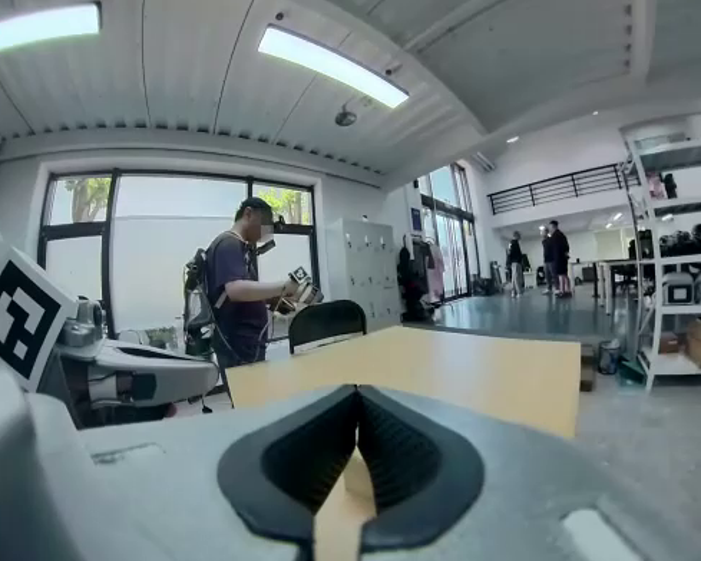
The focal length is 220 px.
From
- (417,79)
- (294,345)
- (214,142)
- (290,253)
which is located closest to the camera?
(294,345)

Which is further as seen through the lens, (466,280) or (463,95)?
(466,280)

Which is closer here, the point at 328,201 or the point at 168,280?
the point at 168,280

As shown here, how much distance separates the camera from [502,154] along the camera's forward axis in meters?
3.960

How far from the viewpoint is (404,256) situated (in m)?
3.403

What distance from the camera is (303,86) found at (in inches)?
57.59

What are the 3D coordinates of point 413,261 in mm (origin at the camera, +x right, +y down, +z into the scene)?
(1007, -297, 3362)

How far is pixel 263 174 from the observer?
2398 mm

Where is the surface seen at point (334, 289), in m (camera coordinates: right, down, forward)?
(-0.194, 0.107, 2.656)

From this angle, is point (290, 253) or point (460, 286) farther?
point (460, 286)

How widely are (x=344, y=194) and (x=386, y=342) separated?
2478 millimetres

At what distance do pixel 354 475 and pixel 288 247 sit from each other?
2.732m

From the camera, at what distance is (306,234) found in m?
2.868

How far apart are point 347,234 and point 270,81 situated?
1.691 m

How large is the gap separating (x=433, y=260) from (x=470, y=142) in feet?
6.371

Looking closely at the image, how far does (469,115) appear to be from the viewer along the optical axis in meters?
1.653

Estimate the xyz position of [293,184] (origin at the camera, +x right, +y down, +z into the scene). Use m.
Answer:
(-0.788, -1.304, 2.761)

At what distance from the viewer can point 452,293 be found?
440.0cm

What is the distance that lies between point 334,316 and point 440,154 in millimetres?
2545

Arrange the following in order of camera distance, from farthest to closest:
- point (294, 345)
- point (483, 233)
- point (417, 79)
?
point (483, 233) > point (417, 79) > point (294, 345)

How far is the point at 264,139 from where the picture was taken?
214.6cm

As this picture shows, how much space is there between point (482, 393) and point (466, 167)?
5563mm

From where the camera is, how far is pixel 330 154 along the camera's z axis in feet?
8.550
